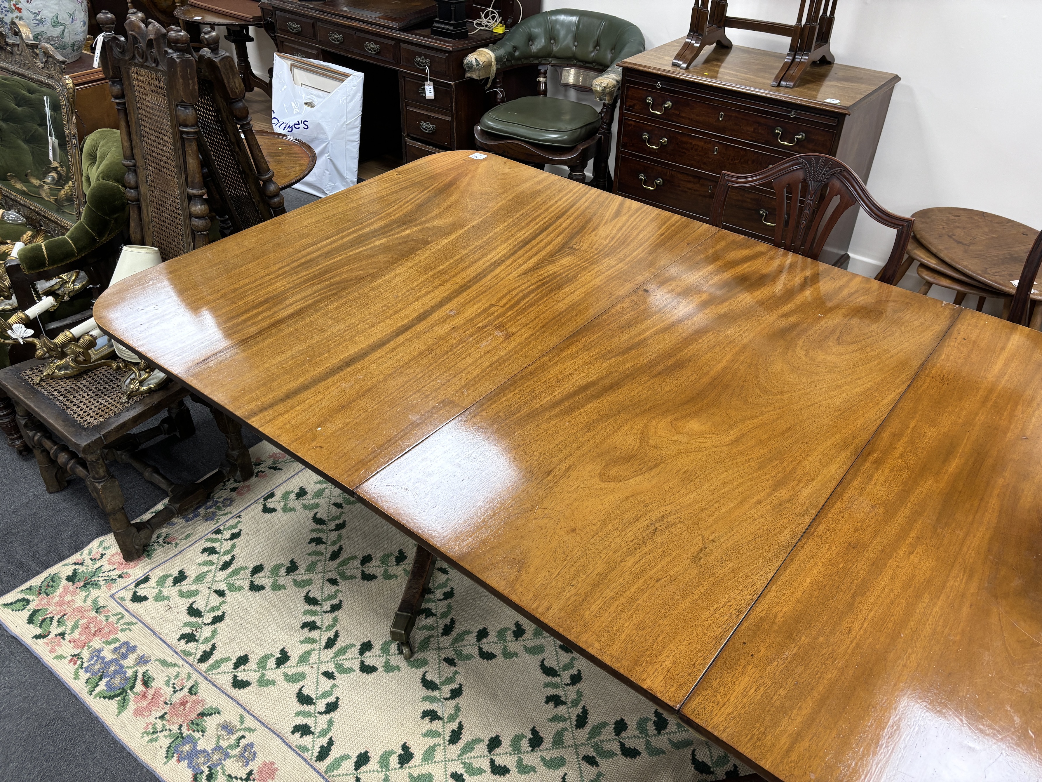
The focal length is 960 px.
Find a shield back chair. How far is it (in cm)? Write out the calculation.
Position in the image: (816, 206)
Edges: (720, 175), (910, 236)
Span in the image = √((910 - 720)² + (236 - 175)²) = 200 px
True span ≈ 50.4 cm
Depth = focal length · true span / span in the image = 960 · 50.4 / 200 = 241.9 cm
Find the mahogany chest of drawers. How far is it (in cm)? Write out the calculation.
Position in the image: (740, 131)
Edges: (619, 135), (882, 125)
Span in the image = √((882 - 619)² + (135 - 125)²) = 263 px
True span ≈ 90.6 cm
Depth = focal length · true span / span in the image = 960 · 90.6 / 263 = 330.7 cm
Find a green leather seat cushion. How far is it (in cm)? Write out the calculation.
Position in the image: (543, 121)
Edges: (482, 119), (599, 123)
Span in the image = √((599 - 482)² + (123 - 119)²) = 117 px
True span ≈ 45.2 cm
Depth = focal length · true span / span in the image = 960 · 45.2 / 117 = 370.9 cm
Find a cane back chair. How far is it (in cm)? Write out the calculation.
Position in the image: (184, 138)
Edges: (140, 12), (219, 236)
Span in the image = √((219 - 140)² + (236 - 12)²) = 238 px
True span ≈ 64.2 cm
Depth = focal length · true span / span in the image = 960 · 64.2 / 238 = 259.0 cm
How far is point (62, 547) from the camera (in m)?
2.633
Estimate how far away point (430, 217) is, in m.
2.451
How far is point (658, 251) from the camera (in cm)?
235.9
